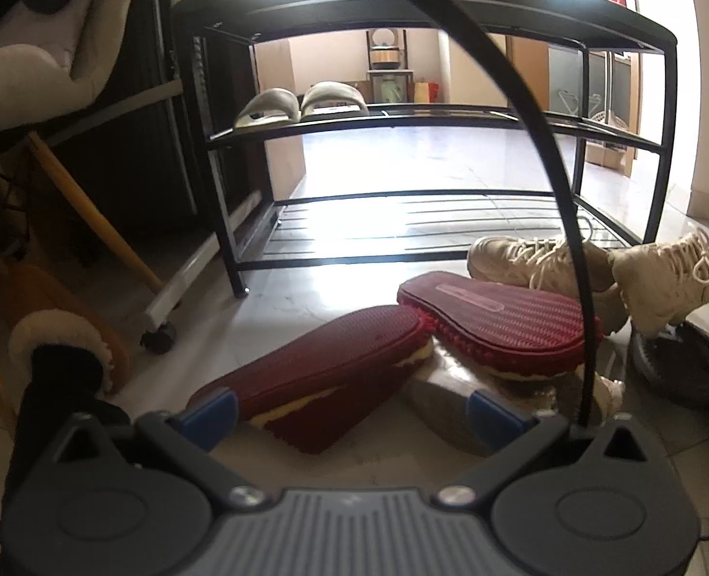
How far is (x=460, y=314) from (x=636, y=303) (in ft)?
0.61

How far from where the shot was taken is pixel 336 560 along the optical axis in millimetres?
41

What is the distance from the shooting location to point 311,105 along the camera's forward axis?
0.48 metres

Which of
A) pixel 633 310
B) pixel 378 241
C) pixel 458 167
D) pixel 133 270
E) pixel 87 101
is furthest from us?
pixel 458 167

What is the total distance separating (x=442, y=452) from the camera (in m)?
0.31

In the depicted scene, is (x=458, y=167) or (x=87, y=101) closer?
(x=87, y=101)

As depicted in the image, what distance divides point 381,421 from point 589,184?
1184 millimetres

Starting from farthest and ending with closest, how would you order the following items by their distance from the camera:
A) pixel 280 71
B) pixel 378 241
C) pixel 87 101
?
pixel 280 71 → pixel 378 241 → pixel 87 101

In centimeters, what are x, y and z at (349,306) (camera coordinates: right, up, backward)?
(-0.7, -2.8, -52.3)

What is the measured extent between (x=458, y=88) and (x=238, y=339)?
259.1cm

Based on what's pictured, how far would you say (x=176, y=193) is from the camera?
635 millimetres

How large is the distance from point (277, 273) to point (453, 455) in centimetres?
43.7

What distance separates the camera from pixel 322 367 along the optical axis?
32.0 cm

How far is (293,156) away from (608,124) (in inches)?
54.16

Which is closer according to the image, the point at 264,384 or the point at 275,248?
the point at 264,384

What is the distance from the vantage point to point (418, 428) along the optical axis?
33.6cm

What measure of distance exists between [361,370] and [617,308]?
336mm

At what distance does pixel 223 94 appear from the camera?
0.64 m

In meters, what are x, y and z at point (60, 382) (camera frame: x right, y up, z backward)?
(-0.353, -0.108, -0.308)

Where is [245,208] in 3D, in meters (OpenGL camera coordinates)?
(-0.237, 0.176, -0.742)

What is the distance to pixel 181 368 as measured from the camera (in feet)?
1.43

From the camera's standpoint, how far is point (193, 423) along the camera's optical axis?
0.10 meters

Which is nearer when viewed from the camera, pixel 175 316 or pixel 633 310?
pixel 633 310
